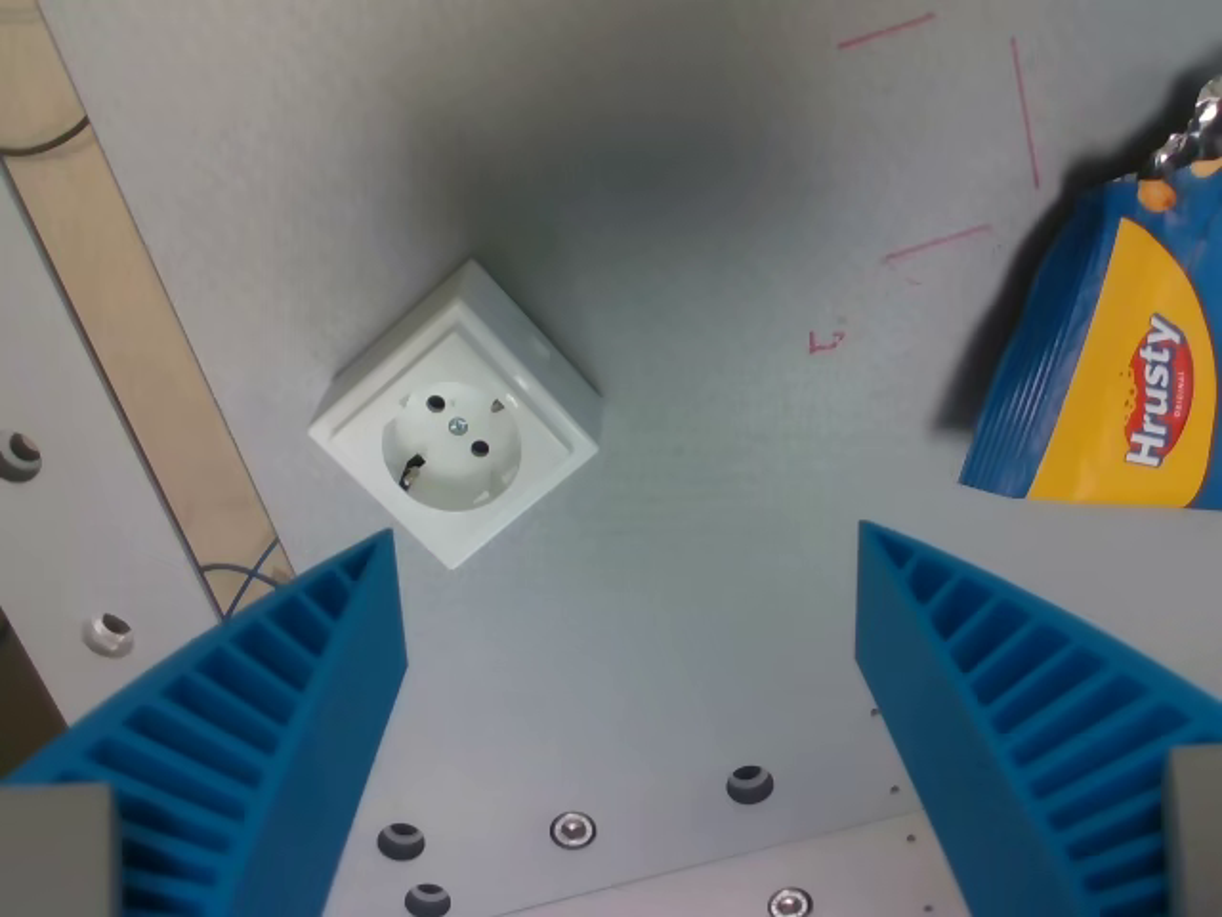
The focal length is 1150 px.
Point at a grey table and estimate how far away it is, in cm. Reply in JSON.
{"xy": [726, 497], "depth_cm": 47.9}
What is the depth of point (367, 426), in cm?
40.4
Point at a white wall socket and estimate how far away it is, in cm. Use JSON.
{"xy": [455, 415], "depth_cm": 41.6}
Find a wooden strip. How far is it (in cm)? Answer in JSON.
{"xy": [134, 325], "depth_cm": 43.8}
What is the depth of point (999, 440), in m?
0.430
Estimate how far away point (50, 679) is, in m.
0.506
